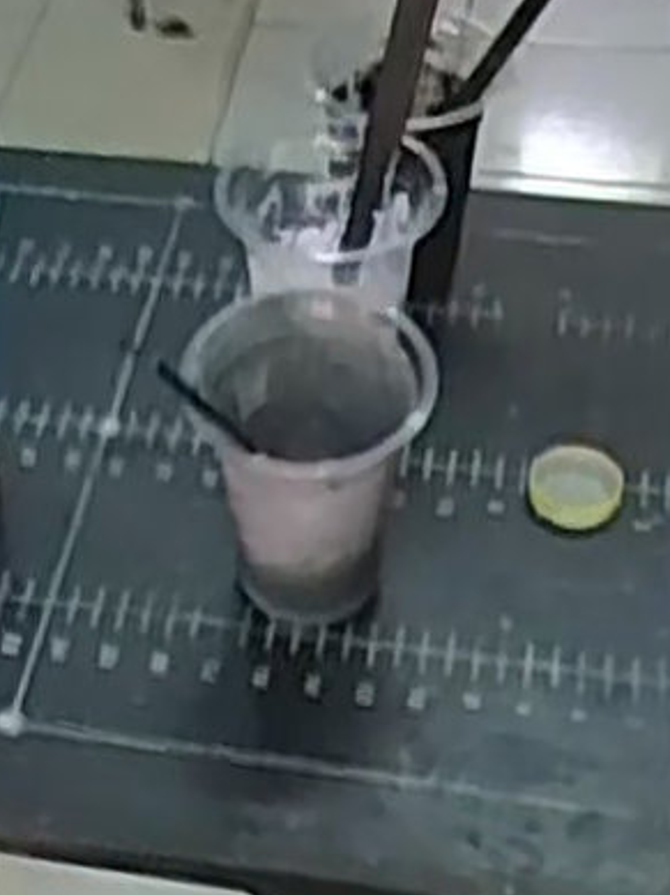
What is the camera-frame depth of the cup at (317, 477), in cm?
68.4
